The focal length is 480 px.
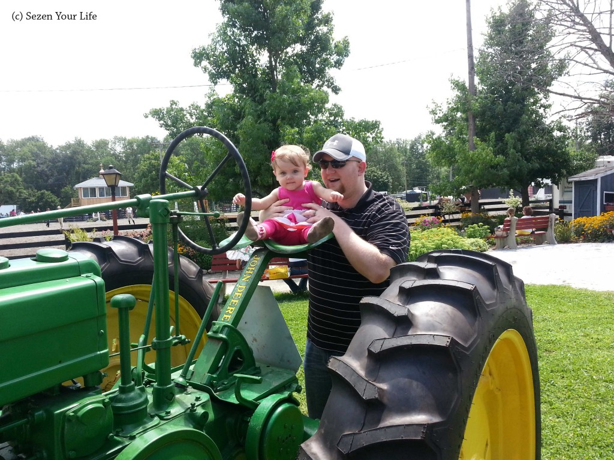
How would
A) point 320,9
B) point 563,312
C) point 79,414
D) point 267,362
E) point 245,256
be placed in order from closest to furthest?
point 79,414 < point 267,362 < point 563,312 < point 245,256 < point 320,9

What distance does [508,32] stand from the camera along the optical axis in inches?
778

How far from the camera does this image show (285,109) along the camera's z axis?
12828 mm

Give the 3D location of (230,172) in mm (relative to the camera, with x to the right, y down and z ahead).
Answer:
(-2083, -1560, 13055)

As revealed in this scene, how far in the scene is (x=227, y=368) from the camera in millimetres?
2217

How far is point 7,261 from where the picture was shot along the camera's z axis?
5.36 ft

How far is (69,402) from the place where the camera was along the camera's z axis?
167 centimetres

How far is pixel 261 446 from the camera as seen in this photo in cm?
207

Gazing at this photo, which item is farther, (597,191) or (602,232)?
(597,191)

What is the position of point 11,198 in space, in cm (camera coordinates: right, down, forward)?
(-4022, -429, 6525)

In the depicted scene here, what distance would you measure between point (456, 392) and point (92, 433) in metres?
1.23

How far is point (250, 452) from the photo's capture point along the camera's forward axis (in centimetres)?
206

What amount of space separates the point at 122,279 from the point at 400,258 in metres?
1.60

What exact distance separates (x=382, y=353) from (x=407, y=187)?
3058 inches

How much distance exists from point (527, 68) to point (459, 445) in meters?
18.5

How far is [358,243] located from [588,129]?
19.7 meters

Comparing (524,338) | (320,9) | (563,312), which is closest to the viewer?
(524,338)

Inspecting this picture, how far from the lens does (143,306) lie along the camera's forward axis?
2.94 meters

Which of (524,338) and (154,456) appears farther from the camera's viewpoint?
(524,338)

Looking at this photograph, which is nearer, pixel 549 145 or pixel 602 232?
pixel 602 232

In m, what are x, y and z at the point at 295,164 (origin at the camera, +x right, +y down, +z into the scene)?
(-0.07, -0.39, 2.84)

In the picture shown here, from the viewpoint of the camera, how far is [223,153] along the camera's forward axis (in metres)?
12.6

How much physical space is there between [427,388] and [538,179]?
901 inches
